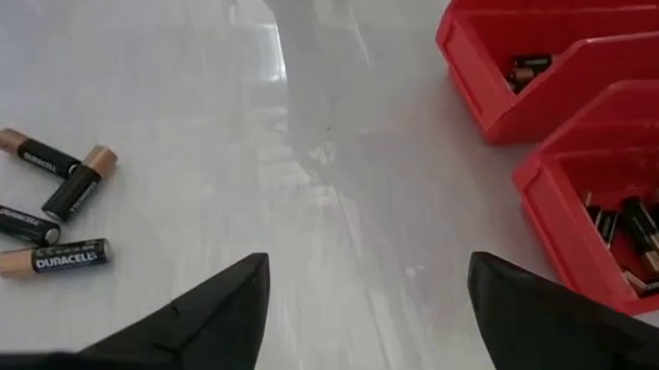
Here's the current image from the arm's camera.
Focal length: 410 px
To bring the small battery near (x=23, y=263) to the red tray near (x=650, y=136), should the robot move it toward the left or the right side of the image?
Right.
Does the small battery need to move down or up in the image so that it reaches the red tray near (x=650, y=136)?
Up.
